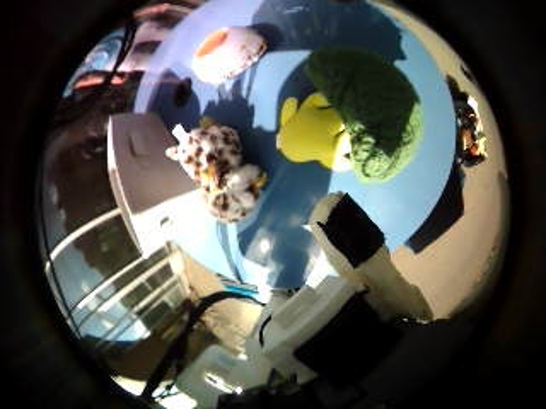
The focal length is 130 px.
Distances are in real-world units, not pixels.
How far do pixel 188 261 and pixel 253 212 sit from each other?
2.992 m

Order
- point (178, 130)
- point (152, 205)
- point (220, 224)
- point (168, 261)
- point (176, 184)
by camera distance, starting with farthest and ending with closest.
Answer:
1. point (168, 261)
2. point (220, 224)
3. point (176, 184)
4. point (152, 205)
5. point (178, 130)

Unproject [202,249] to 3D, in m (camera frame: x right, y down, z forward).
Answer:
(-0.227, 0.158, 0.378)

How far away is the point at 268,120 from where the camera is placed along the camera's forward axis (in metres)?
0.169

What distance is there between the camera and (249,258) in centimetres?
29.2

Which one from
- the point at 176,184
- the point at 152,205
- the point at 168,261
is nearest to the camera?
the point at 152,205

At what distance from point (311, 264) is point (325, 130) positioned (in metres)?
0.229

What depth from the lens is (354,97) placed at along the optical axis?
0.069 meters

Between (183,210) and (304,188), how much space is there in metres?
0.268

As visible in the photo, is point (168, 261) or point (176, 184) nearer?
point (176, 184)

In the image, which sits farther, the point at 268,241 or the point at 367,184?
the point at 268,241

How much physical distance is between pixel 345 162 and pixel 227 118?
0.196m

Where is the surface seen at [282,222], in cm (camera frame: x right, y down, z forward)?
(1.9, 3.6, 22.1)

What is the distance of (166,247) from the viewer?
80.26 inches

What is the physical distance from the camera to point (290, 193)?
0.197 meters

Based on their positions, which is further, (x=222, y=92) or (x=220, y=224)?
(x=220, y=224)

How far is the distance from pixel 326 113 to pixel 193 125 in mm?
257

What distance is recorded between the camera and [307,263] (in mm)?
232

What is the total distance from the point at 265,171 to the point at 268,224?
96 millimetres

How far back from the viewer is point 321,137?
12.1cm

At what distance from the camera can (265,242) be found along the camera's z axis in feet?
0.834

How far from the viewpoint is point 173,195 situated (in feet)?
0.643

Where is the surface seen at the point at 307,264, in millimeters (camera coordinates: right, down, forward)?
(72, 125, 233)
